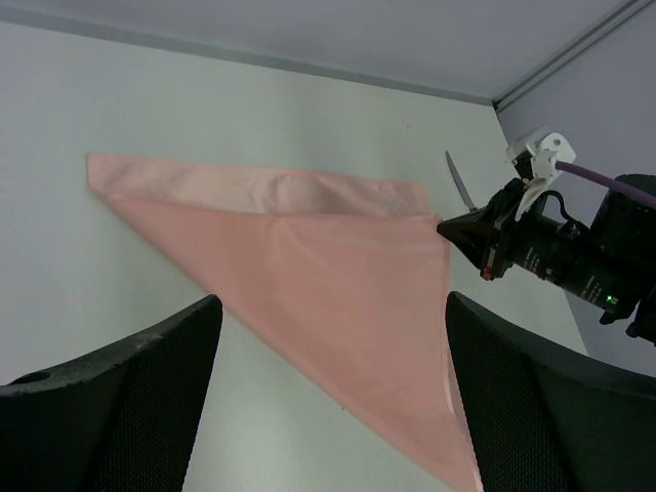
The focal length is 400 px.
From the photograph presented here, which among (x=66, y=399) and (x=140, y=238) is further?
(x=140, y=238)

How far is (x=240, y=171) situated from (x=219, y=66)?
0.17 m

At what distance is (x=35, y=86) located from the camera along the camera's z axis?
43.0cm

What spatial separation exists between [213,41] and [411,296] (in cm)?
46.2

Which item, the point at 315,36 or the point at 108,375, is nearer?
the point at 108,375

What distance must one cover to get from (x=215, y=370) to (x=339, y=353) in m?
0.16

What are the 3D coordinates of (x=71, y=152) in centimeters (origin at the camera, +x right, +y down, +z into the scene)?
(-28.1, -10.3, 42.7)

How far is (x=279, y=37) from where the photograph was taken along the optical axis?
1.926ft

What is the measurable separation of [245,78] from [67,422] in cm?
58.7

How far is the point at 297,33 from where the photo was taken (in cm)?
59.0

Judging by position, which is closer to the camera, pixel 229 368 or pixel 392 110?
pixel 229 368

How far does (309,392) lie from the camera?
472mm

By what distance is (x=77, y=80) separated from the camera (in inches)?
17.90

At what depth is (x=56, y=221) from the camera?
0.40 metres

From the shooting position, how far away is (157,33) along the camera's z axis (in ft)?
1.72

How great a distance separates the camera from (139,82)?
0.49m

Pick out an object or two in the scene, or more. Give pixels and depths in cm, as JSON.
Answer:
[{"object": "cloth", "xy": [309, 267], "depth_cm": 52.6}]

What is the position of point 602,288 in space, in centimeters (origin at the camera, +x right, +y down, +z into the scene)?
(23.7, 3.6, 35.2)
